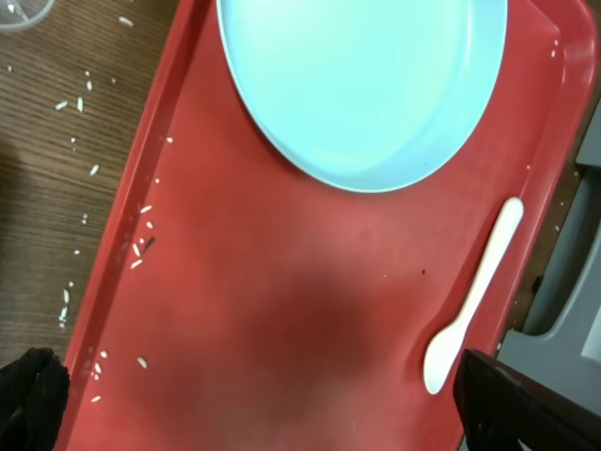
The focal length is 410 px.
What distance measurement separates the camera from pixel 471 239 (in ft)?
1.020

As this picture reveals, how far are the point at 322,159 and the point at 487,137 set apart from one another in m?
0.140

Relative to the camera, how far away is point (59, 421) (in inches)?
3.51

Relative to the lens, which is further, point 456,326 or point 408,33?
point 456,326

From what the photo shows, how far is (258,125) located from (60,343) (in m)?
0.142

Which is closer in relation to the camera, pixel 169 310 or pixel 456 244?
pixel 169 310

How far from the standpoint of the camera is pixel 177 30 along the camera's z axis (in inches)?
7.09

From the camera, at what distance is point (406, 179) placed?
0.808 feet

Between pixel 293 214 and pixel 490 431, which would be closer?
pixel 490 431

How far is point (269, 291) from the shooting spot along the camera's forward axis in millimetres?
233

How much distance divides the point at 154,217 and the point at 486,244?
9.69 inches

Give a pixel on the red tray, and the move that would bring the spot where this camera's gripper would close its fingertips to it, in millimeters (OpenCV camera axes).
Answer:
(273, 288), offset (-6, 2, 139)

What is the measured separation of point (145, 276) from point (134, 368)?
5.0cm

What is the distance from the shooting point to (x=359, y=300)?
26.8cm

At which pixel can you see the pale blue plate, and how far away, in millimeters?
[362,87], 235 millimeters

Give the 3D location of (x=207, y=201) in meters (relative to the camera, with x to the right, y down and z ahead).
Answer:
(-0.048, -0.012, 0.204)

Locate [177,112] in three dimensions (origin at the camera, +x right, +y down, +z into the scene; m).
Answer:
(-0.059, -0.054, 0.189)

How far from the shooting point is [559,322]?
336 millimetres

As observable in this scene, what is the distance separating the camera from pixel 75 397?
0.188 m
